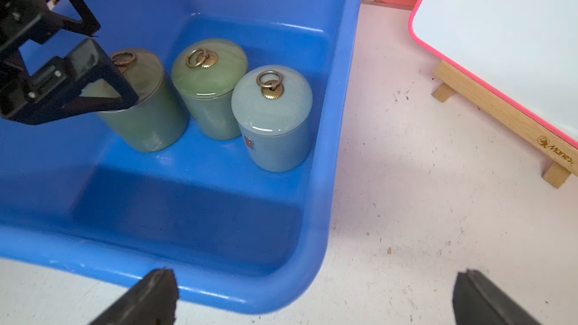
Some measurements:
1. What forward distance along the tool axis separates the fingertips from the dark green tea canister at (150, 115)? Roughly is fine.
I'd say 21 centimetres.
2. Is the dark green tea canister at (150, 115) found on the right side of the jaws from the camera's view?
No
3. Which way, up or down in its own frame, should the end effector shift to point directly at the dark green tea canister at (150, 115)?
Go down.
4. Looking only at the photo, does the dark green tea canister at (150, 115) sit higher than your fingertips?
Yes.
